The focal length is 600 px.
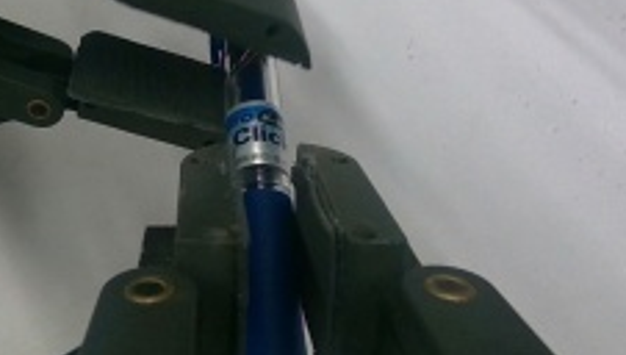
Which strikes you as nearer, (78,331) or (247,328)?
(247,328)

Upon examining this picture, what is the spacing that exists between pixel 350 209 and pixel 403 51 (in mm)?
118

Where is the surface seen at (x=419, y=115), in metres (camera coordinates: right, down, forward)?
(0.030, -0.018, 0.182)

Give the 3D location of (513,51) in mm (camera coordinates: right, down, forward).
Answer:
(59, -38, 191)

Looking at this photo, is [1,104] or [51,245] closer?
[1,104]

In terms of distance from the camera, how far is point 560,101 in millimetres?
183

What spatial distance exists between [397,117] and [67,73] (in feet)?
0.315

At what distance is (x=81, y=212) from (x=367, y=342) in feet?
0.388

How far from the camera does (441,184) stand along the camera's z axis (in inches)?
6.78

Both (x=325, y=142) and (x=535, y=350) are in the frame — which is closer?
(x=535, y=350)

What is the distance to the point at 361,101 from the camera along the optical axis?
0.184m

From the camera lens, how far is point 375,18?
19.7cm

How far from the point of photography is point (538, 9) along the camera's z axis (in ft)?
0.647

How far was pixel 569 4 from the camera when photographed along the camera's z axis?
19.8 centimetres

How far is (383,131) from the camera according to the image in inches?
7.07

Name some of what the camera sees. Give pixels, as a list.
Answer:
- blue pen [253,231]

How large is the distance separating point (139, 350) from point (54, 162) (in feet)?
0.442

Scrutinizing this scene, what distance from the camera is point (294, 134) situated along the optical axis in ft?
0.589
